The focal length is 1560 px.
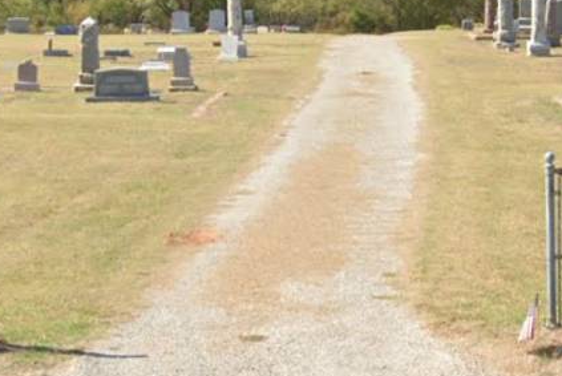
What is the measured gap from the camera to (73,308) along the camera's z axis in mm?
13224

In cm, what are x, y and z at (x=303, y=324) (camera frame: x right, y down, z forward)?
(18, 109, 1244)

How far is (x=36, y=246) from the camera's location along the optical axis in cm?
1686

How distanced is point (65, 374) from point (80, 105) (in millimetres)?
23292

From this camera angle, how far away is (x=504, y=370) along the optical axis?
35.7 feet

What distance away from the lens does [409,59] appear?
50010 millimetres

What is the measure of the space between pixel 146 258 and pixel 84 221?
10.1 ft

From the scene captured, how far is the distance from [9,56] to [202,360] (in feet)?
139

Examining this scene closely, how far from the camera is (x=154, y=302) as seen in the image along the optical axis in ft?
44.2

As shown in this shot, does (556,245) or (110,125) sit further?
(110,125)

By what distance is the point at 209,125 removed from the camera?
2963 cm

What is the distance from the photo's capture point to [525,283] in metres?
14.2

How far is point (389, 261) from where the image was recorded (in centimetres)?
1523

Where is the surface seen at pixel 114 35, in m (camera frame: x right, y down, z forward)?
(-7.66, -7.05, 73.06)

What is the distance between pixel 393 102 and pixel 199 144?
28.6 ft

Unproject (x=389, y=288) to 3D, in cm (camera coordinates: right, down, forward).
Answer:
(96, 89, 1381)

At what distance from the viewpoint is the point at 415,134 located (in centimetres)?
2782

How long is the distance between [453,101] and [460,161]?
10.6 metres

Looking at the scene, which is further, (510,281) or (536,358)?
(510,281)

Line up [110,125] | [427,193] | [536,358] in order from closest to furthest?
1. [536,358]
2. [427,193]
3. [110,125]

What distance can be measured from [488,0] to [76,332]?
56.6 m

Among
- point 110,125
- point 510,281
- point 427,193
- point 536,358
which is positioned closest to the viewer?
point 536,358
